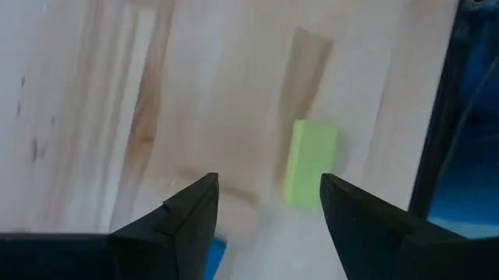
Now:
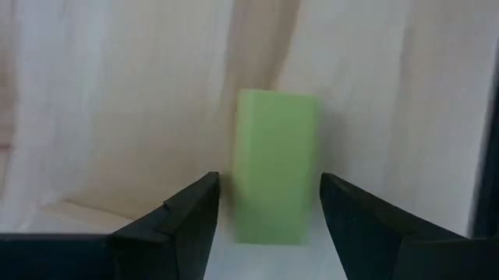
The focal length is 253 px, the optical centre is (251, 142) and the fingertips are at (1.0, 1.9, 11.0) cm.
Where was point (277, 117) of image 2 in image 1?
[314, 138]
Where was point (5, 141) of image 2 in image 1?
[150, 135]
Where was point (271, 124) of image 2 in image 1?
[311, 142]
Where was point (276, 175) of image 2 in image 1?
[312, 169]
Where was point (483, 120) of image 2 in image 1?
[423, 143]
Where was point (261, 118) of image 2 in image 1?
[306, 138]
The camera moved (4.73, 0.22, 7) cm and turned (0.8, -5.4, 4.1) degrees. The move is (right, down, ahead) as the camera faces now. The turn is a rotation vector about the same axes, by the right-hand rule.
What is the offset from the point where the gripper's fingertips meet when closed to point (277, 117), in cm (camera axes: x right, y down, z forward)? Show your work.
Match in image 1: (314, 138)
Lens distortion: small
With the camera's turn undone = (314, 138) rotated by (-0.8, 5.4, -4.1) degrees = (340, 136)
Shift in x = 340 − 277 = 63 px
Pixels from centre = 340 − 251 = 89 px
Depth = (focal length × move right − pixels from centre × move ahead) / shift = (253 × 4.73 − 89 × 7) / 63 = (1196.69 − 623) / 63 = 573.69 / 63 = 9.1 cm
Right of the camera = (x − centre x) × depth / focal length = (277 − 251) × 9.1 / 253 = 0.9 cm
Down from the camera = (y − centre y) × depth / focal length = (117 − 142) × 9.1 / 253 = -0.9 cm
From the fingertips = (right, down, depth) − fingertips = (0.9, -0.9, 9.1) − (1.0, 1.9, 11.0) = (-0.1, -2.8, -1.9) cm
Would the fingertips close on that exact spot? no
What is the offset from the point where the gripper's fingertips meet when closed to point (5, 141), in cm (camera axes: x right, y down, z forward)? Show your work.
Match in image 1: (150, 135)
Lens distortion: small
With the camera's turn undone = (150, 135) rotated by (-0.8, 5.4, -4.1) degrees = (177, 145)
Shift in x = 177 − 5 = 172 px
Pixels from centre = 177 − 251 = -74 px
Depth = (focal length × move right − pixels from centre × move ahead) / shift = (253 × 4.73 − (-74) × 7) / 172 = (1196.69 − (-518)) / 172 = 1714.69 / 172 = 10.0 cm
Right of the camera = (x − centre x) × depth / focal length = (5 − 251) × 10.0 / 253 = -9.7 cm
Down from the camera = (y − centre y) × depth / focal length = (141 − 142) × 10.0 / 253 = 0.0 cm
From the fingertips = (right, down, depth) − fingertips = (-9.7, 0.0, 10.0) − (1.0, 1.9, 11.0) = (-10.7, -1.9, -1.0) cm
Would the fingertips close on that exact spot? no
